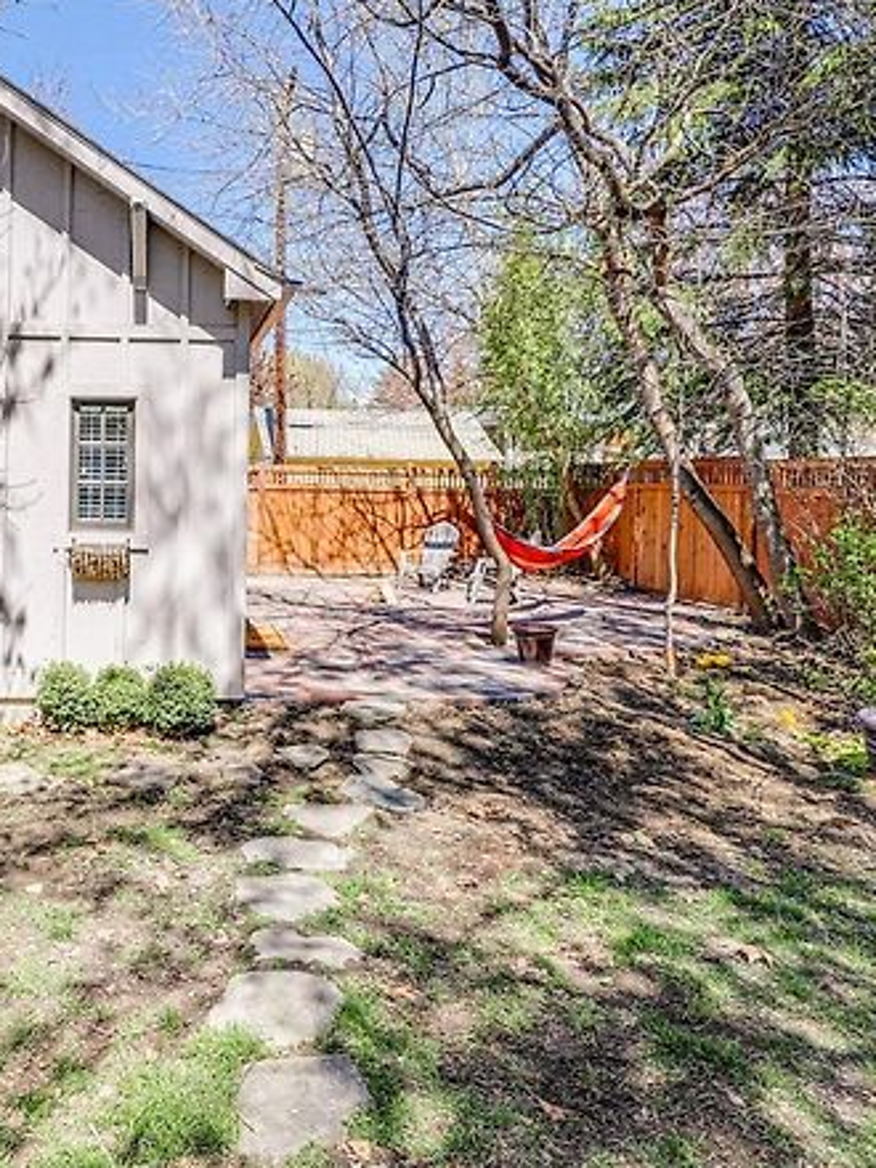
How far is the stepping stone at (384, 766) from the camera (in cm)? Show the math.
Edge pixels: (353, 763), (409, 770)
Real size ≈ 31.7 cm
Size in the image = √((409 - 353)² + (770 - 763)²) = 56 px
Focal length ≈ 1020 px
Depth = focal length × real size / size in the image = 1020 × 31.7 / 56 = 577.4 cm
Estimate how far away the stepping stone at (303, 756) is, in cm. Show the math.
Edge pixels: (279, 759), (329, 756)
Real size ≈ 29.1 cm
Size in the image = √((329 - 279)² + (759 - 756)²) = 50 px
Depth = focal length × real size / size in the image = 1020 × 29.1 / 50 = 593.6 cm
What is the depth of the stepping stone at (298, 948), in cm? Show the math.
Edge pixels: (249, 942), (361, 956)
Real size ≈ 39.3 cm
Size in the image = √((361 - 249)² + (956 - 942)²) = 113 px
Depth = focal length × real size / size in the image = 1020 × 39.3 / 113 = 354.7 cm
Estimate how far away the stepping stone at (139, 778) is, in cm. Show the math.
Edge pixels: (108, 776), (179, 776)
Real size ≈ 38.2 cm
Size in the image = 179 - 108 = 71 px
Depth = focal length × real size / size in the image = 1020 × 38.2 / 71 = 548.8 cm
